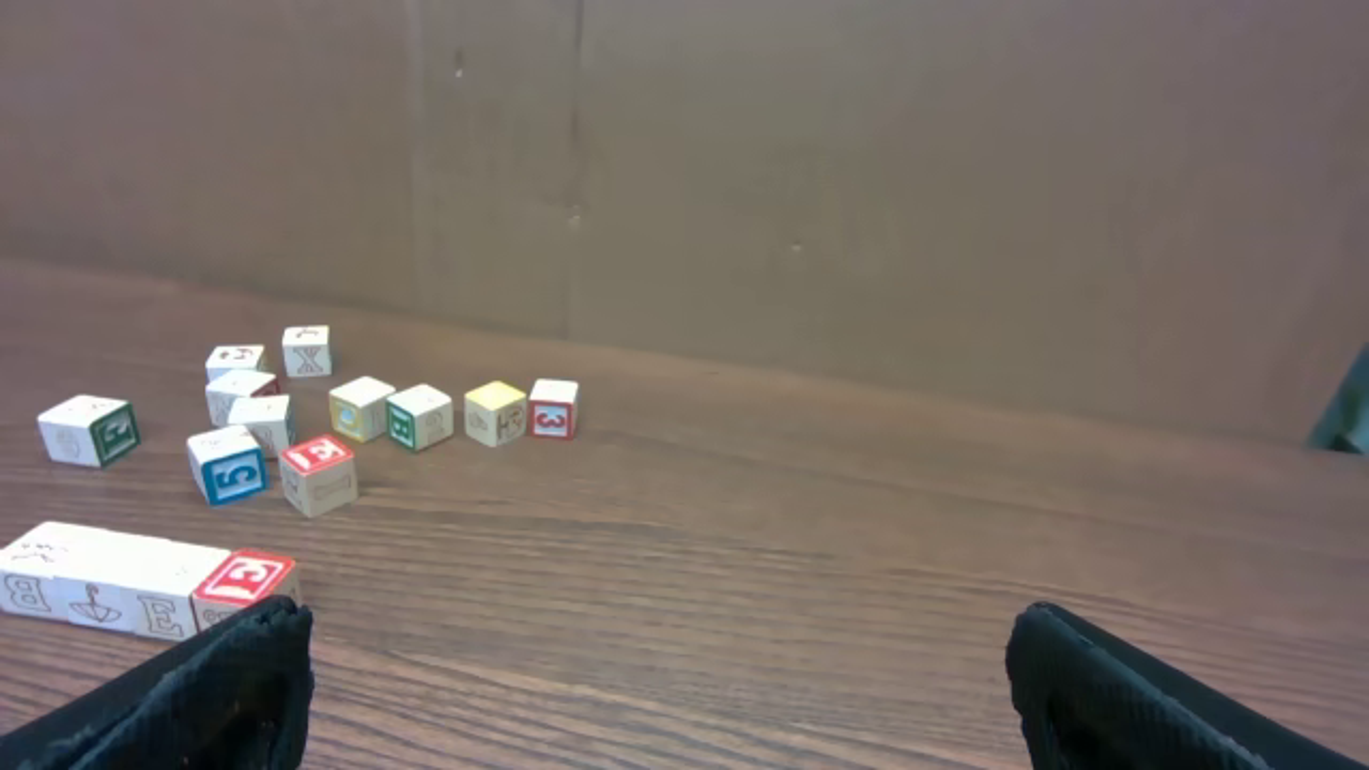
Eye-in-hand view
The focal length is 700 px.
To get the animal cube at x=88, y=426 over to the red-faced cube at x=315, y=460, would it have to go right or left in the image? Right
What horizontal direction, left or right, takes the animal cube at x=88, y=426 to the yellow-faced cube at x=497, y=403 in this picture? Right
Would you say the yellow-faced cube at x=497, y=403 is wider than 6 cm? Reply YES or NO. NO
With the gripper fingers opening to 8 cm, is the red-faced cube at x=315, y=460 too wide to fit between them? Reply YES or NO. NO
